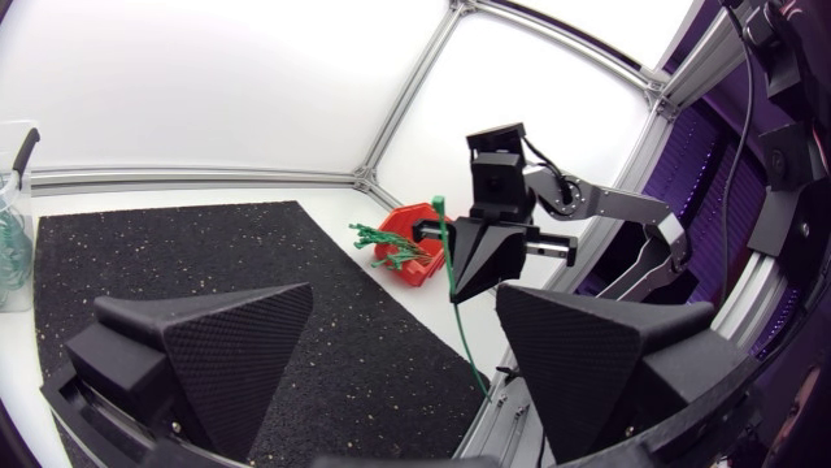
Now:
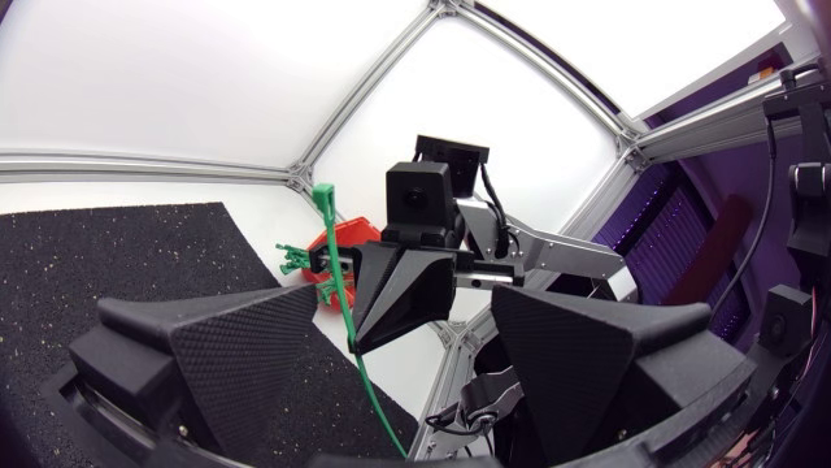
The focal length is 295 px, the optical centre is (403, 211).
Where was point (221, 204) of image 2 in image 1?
[296, 202]
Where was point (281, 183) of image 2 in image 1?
[348, 186]
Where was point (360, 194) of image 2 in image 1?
[423, 185]
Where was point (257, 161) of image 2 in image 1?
[324, 168]
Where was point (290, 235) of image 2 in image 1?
[360, 221]
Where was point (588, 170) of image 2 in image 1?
[625, 128]
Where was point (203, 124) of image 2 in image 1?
[271, 136]
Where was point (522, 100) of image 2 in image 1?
[552, 75]
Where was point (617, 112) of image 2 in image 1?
[638, 67]
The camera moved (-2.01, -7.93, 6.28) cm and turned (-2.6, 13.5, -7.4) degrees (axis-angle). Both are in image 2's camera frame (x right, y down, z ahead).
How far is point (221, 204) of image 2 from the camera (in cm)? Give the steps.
Match in image 1: (296, 202)
Lens distortion: too large to triangulate
Depth ≈ 53.6 cm
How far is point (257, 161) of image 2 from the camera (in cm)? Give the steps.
Match in image 1: (324, 168)
Lens distortion: too large to triangulate
Depth ≈ 74.3 cm
